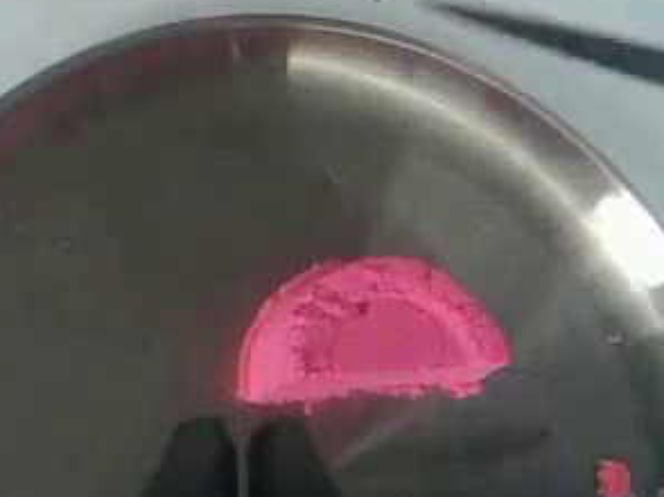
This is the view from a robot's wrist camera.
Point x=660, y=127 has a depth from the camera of 38 centimetres.
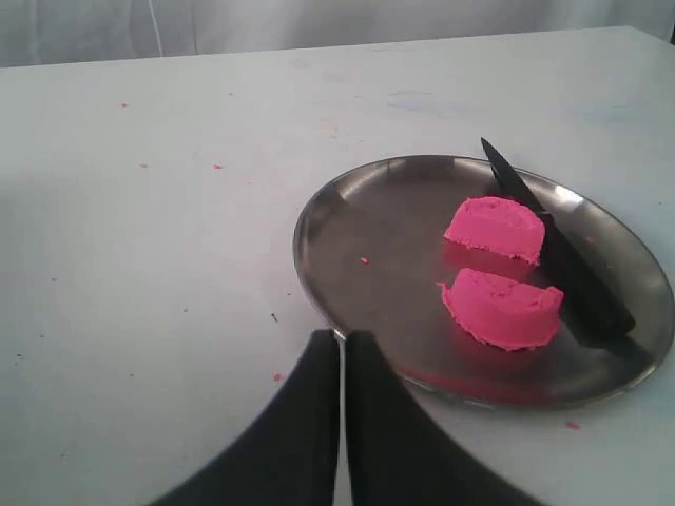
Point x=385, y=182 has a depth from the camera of 46 centimetres.
